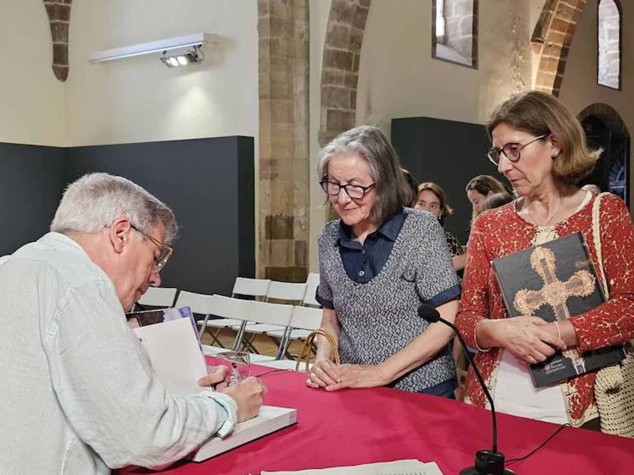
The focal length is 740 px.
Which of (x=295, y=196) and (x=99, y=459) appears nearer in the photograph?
(x=99, y=459)

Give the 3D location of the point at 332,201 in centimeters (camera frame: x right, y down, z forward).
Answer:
(5, -12, 256)

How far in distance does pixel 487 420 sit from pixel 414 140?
26.2 ft

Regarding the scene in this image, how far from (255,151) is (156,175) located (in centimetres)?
161

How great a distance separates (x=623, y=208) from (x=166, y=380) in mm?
1473

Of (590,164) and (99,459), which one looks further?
(590,164)

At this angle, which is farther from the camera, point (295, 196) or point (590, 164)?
point (295, 196)

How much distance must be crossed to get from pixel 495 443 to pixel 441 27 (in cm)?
1102

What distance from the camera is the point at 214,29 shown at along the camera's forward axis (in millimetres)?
9576

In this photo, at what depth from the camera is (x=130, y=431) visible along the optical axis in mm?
1497

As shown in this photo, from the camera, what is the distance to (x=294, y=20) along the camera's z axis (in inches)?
353

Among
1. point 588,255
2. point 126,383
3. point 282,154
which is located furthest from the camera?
point 282,154

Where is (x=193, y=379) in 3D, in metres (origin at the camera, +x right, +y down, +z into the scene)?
(-0.35, 0.40, 2.10)

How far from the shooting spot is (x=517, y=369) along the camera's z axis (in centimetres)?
230

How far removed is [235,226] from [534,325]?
7.09m

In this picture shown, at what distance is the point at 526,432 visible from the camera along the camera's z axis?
1.96 meters

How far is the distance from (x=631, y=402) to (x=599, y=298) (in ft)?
1.05

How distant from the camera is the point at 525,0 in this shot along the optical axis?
42.4ft

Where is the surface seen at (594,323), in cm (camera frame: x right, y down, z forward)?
(82, 25, 219)

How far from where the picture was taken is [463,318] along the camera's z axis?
95.5 inches

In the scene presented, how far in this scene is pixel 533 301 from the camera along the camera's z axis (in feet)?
7.52

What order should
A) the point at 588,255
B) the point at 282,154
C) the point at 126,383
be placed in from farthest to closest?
the point at 282,154, the point at 588,255, the point at 126,383

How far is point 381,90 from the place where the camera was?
1003 cm
